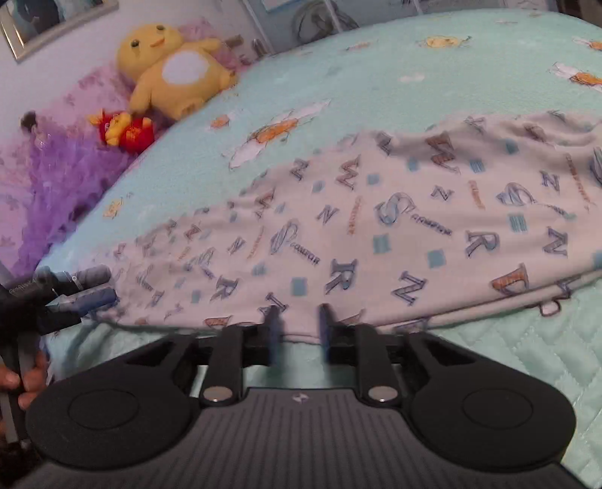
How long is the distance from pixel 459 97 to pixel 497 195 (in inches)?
8.15

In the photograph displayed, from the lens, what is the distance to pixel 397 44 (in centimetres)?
58.5

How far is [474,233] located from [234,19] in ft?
8.344

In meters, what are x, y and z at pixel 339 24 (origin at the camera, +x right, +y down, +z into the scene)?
(0.294, -1.775, 1.706)

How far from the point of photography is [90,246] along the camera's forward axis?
1.687ft

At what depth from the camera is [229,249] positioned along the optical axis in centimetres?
23.6

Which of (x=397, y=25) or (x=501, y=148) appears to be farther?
(x=397, y=25)

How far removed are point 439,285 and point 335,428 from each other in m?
0.107

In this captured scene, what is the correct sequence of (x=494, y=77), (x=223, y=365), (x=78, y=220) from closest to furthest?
(x=223, y=365), (x=494, y=77), (x=78, y=220)

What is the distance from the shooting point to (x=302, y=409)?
55 mm

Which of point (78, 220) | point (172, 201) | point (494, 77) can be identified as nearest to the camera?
point (494, 77)

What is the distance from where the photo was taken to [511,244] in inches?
4.82

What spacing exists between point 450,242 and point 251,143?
0.374m

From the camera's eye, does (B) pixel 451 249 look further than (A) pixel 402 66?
No

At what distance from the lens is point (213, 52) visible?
44.09 inches

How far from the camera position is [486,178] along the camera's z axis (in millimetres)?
158

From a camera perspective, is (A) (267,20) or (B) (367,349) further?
(A) (267,20)

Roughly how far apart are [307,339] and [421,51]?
2.091 ft

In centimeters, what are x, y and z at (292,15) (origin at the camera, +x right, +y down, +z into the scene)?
(-8.7, -192.0, 173.4)

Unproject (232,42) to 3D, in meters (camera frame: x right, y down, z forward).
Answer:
(-0.552, -1.606, 1.721)

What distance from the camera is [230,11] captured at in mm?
1659

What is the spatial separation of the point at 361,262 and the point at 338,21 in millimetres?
2374

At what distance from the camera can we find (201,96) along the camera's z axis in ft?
3.500
